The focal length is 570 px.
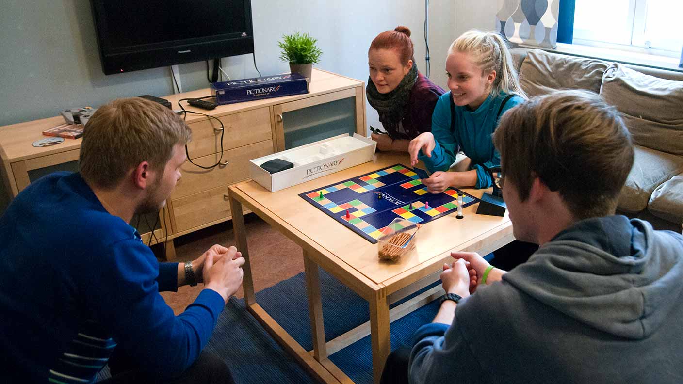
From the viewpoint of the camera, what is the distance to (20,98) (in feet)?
9.04

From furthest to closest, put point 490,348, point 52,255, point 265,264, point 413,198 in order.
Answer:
1. point 265,264
2. point 413,198
3. point 52,255
4. point 490,348

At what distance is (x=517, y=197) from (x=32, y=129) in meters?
2.38

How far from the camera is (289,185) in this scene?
2066 mm

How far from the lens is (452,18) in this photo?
4180mm

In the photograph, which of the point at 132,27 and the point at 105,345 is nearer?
the point at 105,345

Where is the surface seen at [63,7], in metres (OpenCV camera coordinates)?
(-1.33, -0.88, 2.74)

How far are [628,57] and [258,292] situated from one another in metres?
2.49

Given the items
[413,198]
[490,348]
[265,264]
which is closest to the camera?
[490,348]

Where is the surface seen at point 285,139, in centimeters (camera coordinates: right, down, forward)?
(-30, -28, 312)

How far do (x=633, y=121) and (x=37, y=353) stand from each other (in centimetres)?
274

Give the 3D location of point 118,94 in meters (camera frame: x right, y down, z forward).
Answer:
(-1.16, -0.51, 3.00)

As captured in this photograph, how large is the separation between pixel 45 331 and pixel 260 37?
247 centimetres

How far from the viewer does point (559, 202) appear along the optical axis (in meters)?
1.03

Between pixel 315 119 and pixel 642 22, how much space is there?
1.99 meters

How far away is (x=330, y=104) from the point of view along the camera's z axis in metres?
3.21

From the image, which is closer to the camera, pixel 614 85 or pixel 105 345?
pixel 105 345

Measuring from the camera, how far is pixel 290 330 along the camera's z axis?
234 centimetres

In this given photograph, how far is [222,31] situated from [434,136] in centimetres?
152

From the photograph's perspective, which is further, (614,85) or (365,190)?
(614,85)

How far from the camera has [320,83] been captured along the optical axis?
325cm

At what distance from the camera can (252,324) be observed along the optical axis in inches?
94.5

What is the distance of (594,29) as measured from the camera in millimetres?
3604
